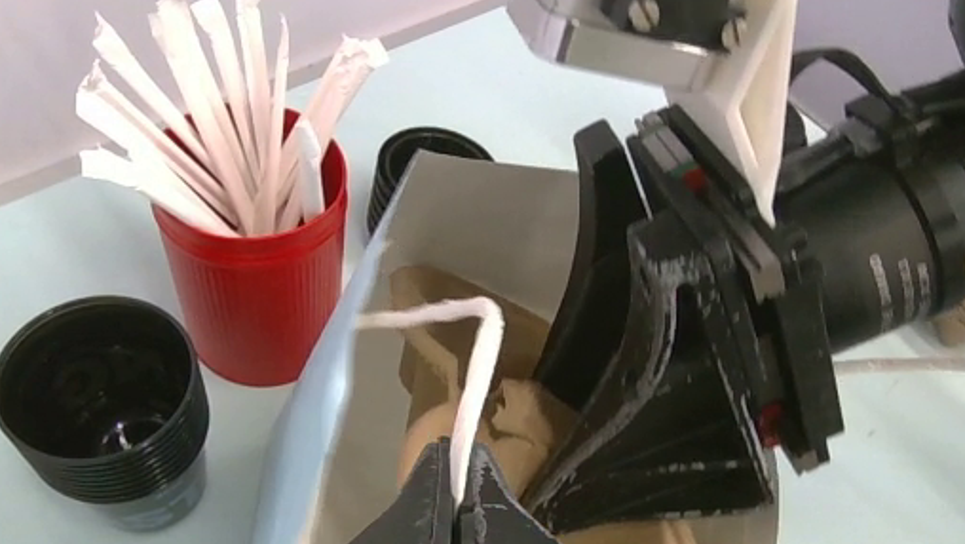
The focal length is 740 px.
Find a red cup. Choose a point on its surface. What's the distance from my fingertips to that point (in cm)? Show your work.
Where the fingertips would meet: pixel (455, 461), depth ≈ 14.9 cm
Red cup: pixel (257, 295), depth ≈ 41.8 cm
Ahead = object depth - fingertip depth = 41.8 - 14.9 = 26.9 cm
Right of the fingertips ≈ -11.5 cm
Down from the fingertips ≈ -6.1 cm
Distance = √(ahead² + right² + down²) = √(26.9² + (-11.5)² + (-6.1)²) = 29.9 cm
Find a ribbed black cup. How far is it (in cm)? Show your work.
Location: (97, 387)
Edge pixels: (99, 297), (99, 503)
Size in pixels = 503 - 297 = 206 px
True size ≈ 10.0 cm
Depth = focal length × true size / size in pixels = 740 × 10.0 / 206 = 35.9 cm
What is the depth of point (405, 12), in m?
0.728
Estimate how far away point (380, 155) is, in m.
0.526
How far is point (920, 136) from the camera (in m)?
0.185
